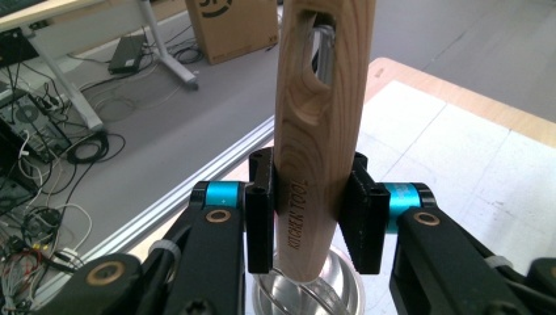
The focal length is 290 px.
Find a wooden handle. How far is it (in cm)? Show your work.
Position in the image: (319, 108)
Opposite edges: (275, 135), (356, 143)
Apparent size = √((356 - 275)² + (143 - 135)²) = 81 px
Real size ≈ 2.4 cm
Distance = focal length × real size / apparent size = 290 × 2.4 / 81 = 8.6 cm
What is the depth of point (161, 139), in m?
1.483
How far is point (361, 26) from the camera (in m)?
0.067
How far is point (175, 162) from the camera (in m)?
1.389
